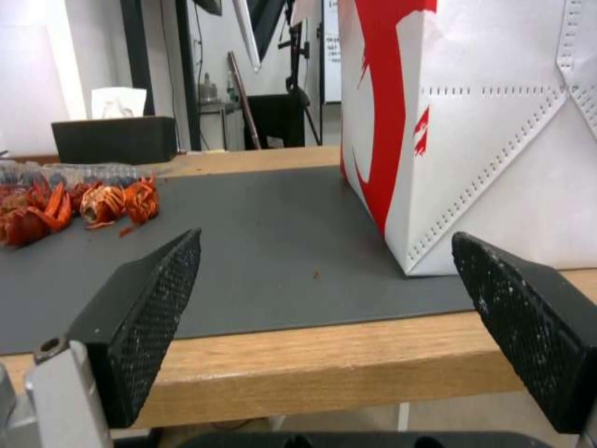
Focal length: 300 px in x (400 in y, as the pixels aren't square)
**Question:** Between the bag at 492,124 and the surface at 46,63, which is nearer the lens?
**Answer:** The bag at 492,124.

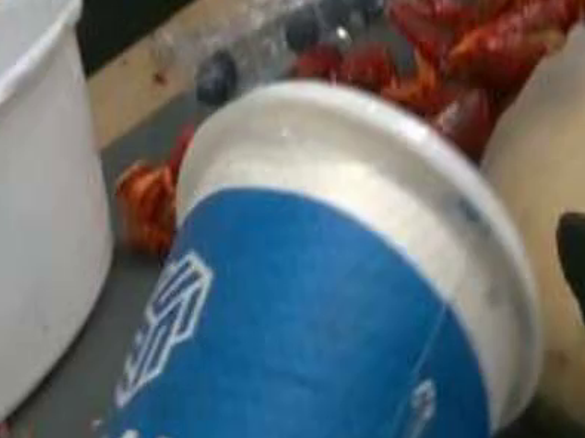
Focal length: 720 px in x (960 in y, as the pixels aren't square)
**Question:** Between the blue paper cup at 291,434 and the surface at 97,349, which is nearer the lens?
**Answer:** The blue paper cup at 291,434.

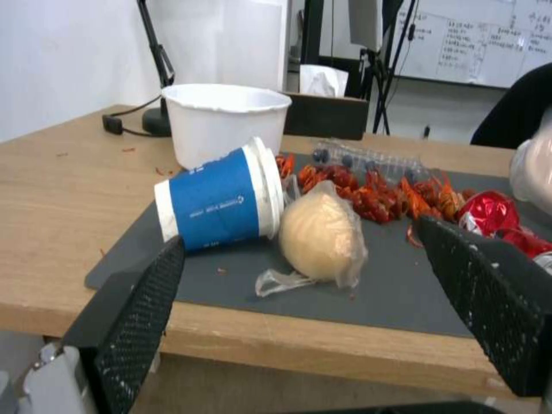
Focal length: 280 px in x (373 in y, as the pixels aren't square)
**Question:** Between the surface at 459,33 and the blue cup at 219,195, which is nearer the lens?
**Answer:** The blue cup at 219,195.

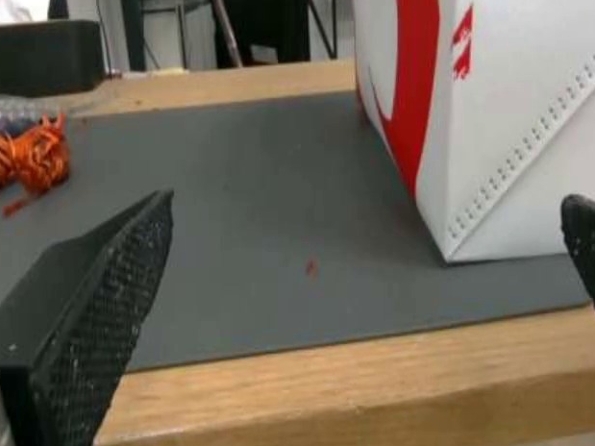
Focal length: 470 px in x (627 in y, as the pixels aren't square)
**Question:** Between the surface at 285,293 and the surface at 241,430, which is nearer the lens?
**Answer:** The surface at 241,430.

